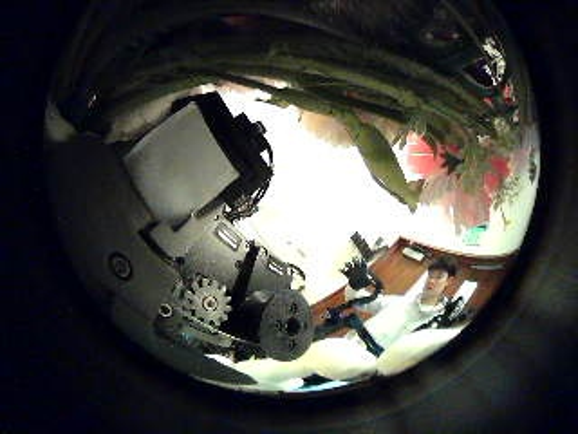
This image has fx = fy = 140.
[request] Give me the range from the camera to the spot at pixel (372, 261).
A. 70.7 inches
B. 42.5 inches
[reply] B. 42.5 inches
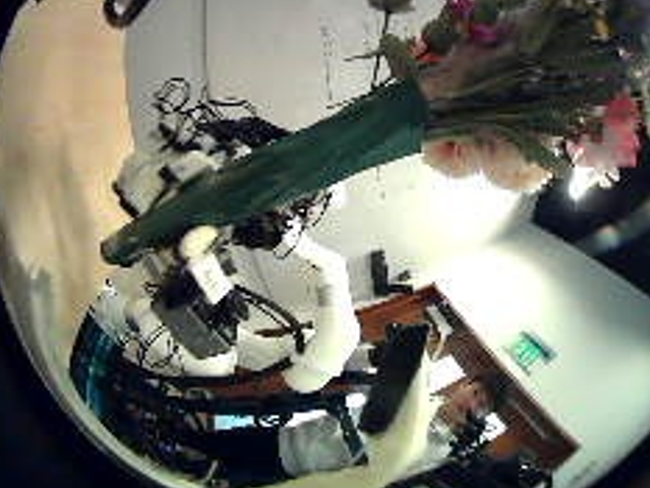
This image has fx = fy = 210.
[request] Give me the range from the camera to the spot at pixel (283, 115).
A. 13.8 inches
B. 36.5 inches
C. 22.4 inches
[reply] B. 36.5 inches
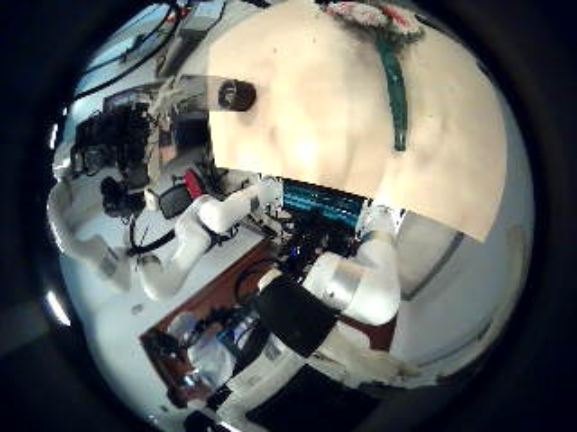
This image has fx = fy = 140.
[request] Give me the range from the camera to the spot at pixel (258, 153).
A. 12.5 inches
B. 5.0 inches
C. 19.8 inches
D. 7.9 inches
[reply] C. 19.8 inches
